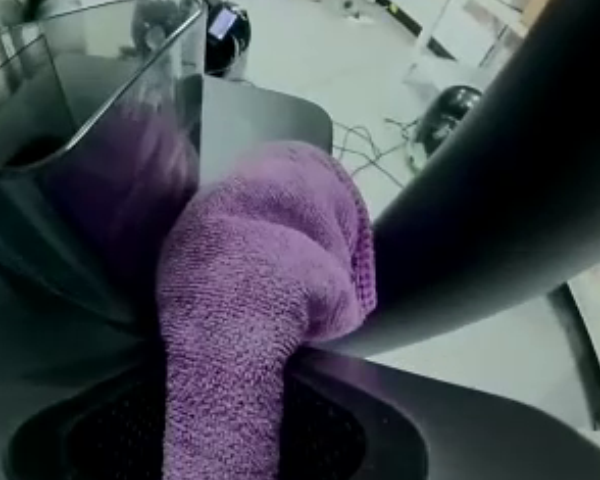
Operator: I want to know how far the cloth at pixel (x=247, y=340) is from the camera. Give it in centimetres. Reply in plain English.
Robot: Depth: 8 cm.
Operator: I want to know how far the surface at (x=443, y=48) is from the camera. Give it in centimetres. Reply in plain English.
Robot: Depth: 188 cm.
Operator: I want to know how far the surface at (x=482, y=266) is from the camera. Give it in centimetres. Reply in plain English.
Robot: Depth: 7 cm.
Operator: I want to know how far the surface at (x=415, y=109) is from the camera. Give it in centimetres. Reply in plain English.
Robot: Depth: 145 cm.
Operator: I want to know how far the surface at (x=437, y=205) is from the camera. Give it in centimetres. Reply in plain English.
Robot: Depth: 9 cm.
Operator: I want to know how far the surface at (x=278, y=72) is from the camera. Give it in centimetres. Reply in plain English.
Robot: Depth: 129 cm.
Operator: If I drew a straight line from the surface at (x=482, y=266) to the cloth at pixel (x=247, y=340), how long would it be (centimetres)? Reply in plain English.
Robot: Roughly 6 cm.
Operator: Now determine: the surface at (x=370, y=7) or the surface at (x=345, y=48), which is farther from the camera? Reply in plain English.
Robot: The surface at (x=370, y=7) is deeper.
